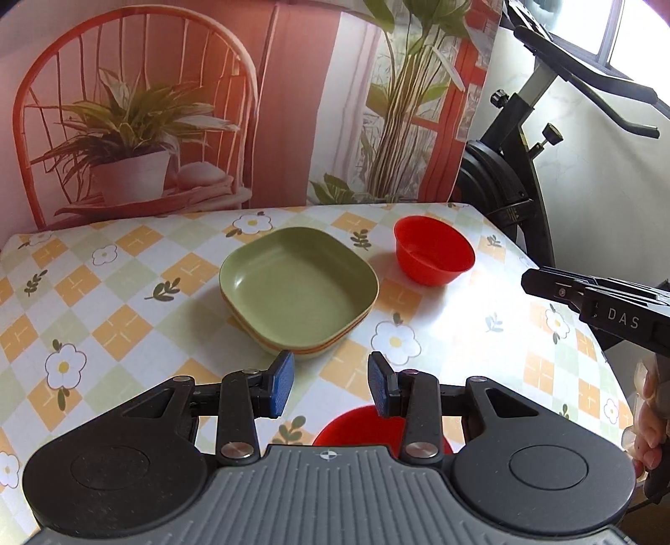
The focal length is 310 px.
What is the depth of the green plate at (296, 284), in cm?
35.5
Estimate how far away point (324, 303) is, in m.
0.355
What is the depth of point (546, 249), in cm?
66.1
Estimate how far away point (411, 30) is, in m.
0.426
